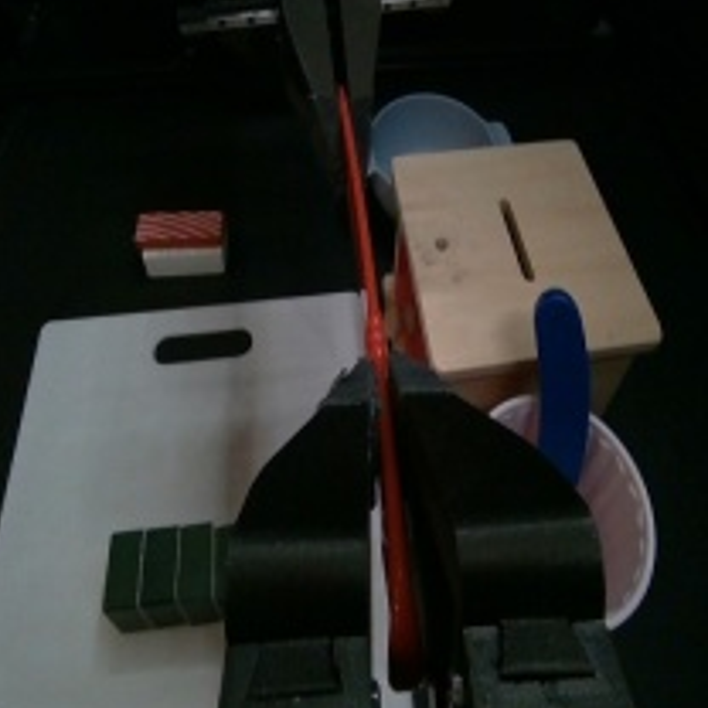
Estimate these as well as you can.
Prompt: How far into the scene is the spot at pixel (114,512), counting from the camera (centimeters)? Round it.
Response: 35 centimeters

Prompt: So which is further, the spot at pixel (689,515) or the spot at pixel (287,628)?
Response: the spot at pixel (689,515)

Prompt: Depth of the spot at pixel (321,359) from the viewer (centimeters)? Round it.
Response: 41 centimeters

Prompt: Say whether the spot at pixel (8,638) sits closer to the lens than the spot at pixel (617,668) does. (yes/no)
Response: no

